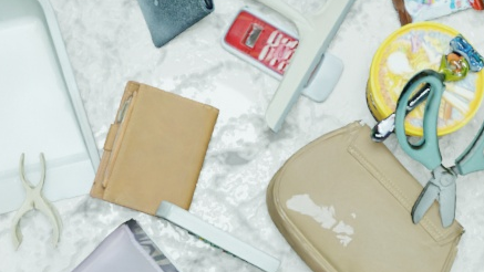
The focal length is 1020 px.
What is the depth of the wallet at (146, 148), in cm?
107.8
